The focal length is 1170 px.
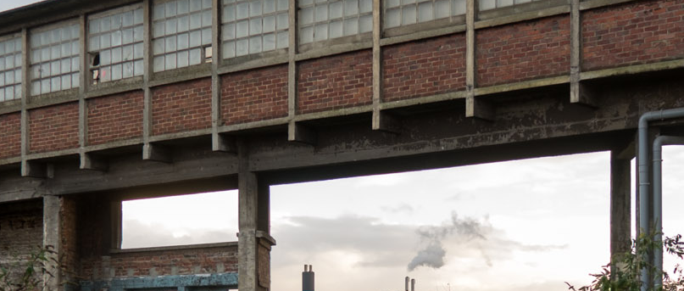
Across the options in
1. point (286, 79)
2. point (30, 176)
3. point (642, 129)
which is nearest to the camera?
point (642, 129)

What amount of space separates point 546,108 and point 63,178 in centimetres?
786

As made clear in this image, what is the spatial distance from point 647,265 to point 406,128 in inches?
199

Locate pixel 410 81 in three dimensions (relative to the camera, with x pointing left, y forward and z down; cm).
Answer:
(-82, 1380, -75)

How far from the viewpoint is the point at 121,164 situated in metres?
17.1

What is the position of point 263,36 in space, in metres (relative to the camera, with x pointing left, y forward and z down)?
(1.01, 15.37, -1.42)

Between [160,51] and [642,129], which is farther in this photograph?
[160,51]

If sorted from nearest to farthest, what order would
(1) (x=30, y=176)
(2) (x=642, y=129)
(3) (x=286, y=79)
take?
(2) (x=642, y=129), (3) (x=286, y=79), (1) (x=30, y=176)

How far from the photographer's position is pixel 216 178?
16655mm

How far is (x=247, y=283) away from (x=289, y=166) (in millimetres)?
1878

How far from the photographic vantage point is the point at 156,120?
1600 cm

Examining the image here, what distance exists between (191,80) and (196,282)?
3.80 m

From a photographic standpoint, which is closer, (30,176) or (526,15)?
(526,15)

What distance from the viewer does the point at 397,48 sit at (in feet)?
45.9

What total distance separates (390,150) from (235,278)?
4.35 metres

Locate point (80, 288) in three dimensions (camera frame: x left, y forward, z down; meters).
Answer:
(4.18, 19.10, 2.29)

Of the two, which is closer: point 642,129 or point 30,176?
point 642,129

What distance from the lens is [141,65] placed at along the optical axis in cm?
1645

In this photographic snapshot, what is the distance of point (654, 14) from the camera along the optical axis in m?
12.2

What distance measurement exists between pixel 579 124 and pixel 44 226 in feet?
29.2

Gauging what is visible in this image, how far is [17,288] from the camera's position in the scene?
35.4 feet

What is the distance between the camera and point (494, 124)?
13.8m

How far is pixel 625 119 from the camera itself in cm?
1280
